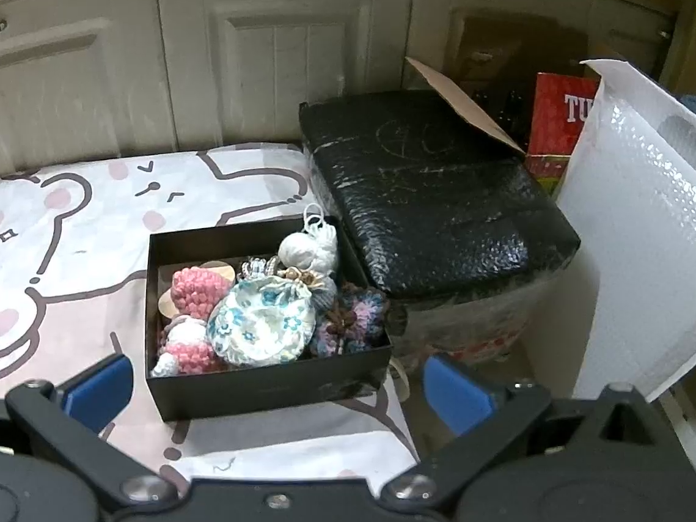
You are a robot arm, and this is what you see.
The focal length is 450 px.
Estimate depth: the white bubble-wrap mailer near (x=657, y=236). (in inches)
13.4 in
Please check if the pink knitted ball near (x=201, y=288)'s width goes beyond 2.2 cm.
yes
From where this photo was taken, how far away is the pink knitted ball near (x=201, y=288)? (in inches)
15.0 in
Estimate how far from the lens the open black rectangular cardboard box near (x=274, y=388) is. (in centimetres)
34.8 cm
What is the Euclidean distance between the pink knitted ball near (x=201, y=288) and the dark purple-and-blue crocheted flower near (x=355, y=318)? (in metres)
0.132 m
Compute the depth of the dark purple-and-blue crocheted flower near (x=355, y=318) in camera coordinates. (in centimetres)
35.9 cm
